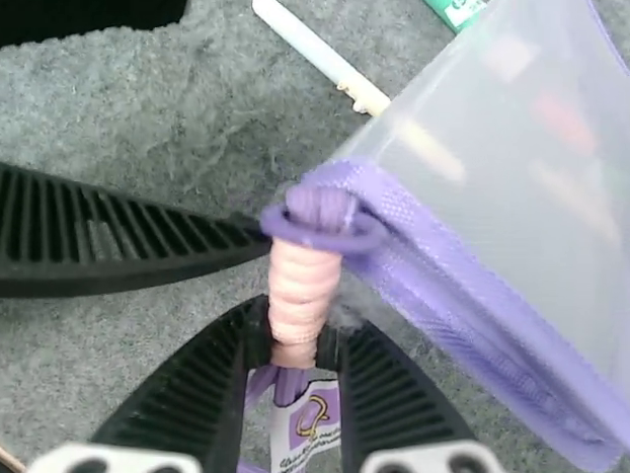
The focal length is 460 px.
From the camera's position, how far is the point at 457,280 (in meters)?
0.11

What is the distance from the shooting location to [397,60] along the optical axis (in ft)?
0.82

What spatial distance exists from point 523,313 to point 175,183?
0.18 meters

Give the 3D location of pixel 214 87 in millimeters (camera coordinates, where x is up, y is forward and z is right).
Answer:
(77, 240, -52)

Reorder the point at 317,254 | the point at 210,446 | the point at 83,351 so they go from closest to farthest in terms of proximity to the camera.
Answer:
the point at 210,446 < the point at 317,254 < the point at 83,351

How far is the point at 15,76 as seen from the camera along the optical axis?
0.23 metres

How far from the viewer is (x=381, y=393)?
0.09 meters

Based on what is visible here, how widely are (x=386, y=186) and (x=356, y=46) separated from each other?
0.17 m

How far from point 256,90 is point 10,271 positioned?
0.18 metres

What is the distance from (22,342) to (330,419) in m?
0.17

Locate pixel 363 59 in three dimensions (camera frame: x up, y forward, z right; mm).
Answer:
(96, 248, 26)

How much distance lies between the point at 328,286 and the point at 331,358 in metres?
0.02

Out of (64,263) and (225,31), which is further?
(225,31)

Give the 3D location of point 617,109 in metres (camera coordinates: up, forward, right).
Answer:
(0.070, 0.251, 0.168)

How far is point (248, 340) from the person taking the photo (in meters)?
0.11

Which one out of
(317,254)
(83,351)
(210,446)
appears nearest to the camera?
(210,446)

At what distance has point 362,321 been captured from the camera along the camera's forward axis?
0.12 m

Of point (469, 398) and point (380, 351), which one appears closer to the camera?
point (380, 351)

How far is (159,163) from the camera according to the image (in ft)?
0.77

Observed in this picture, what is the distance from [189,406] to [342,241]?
4.5cm

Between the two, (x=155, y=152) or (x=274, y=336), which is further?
(x=155, y=152)

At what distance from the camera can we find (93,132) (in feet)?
0.77

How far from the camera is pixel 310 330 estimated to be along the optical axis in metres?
0.12
